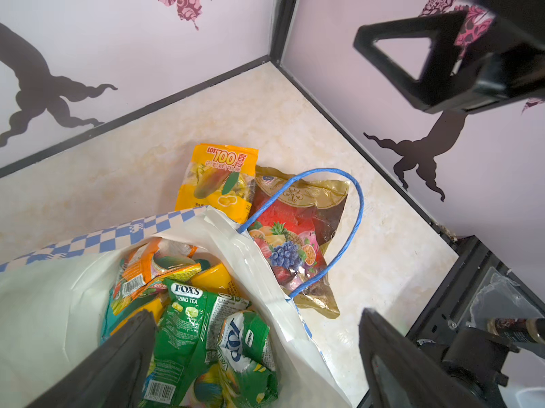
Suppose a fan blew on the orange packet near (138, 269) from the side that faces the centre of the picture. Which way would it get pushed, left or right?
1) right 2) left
2)
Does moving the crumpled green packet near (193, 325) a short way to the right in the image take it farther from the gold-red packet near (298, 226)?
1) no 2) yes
1)
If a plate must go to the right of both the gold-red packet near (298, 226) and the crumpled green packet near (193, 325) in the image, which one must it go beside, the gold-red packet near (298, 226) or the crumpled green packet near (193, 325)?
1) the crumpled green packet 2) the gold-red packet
2)
